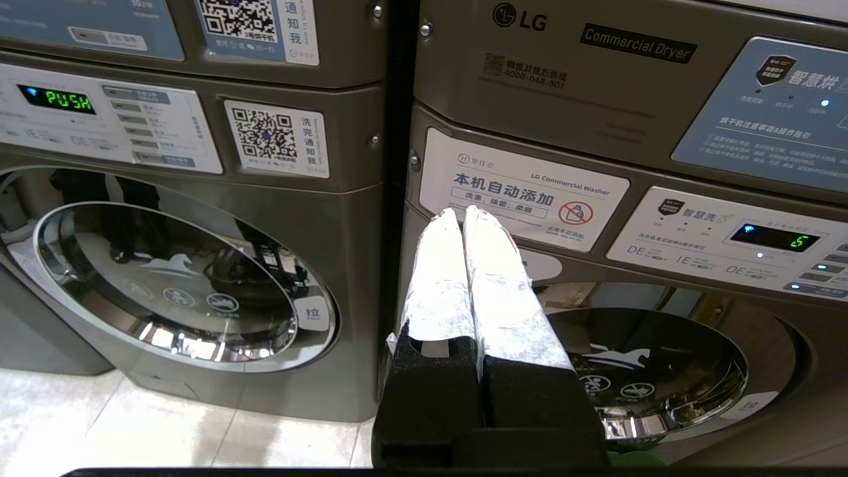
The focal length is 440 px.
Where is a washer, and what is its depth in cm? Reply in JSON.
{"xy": [195, 181], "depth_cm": 50.0}
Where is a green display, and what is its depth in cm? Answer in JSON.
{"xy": [48, 98], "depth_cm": 42.9}
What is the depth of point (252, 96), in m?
0.410
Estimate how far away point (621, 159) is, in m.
0.372
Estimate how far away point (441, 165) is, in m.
0.427
